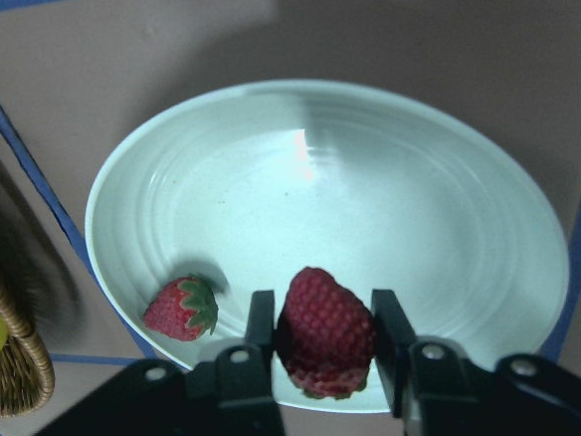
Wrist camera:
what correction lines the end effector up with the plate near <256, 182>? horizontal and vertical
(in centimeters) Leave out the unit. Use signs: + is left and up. [+3, +4]
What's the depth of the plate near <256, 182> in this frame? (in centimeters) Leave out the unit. 19
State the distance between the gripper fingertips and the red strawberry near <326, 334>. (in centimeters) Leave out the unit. 3
